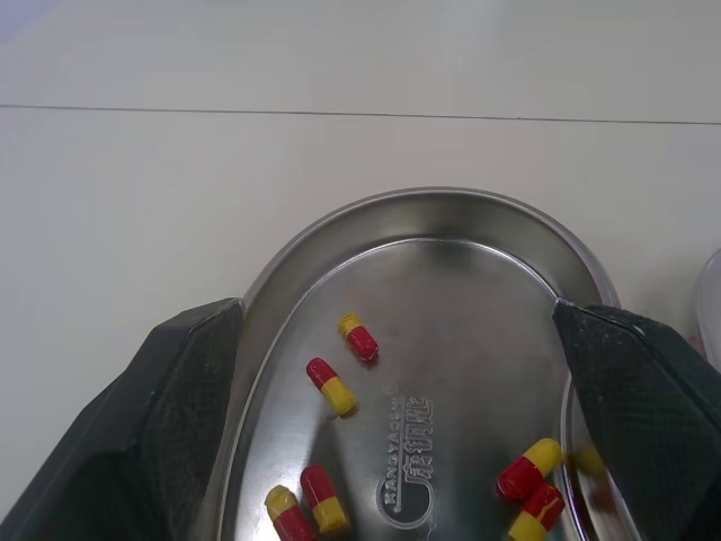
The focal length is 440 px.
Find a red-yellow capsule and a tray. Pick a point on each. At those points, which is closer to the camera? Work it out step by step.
Red-yellow capsule: at (524, 476), depth ~ 12.0 cm
Tray: at (454, 275), depth ~ 17.0 cm
Depths: 12.0 < 17.0
Closer: red-yellow capsule
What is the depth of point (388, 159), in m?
0.229
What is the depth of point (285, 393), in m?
0.146
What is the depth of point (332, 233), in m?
0.171
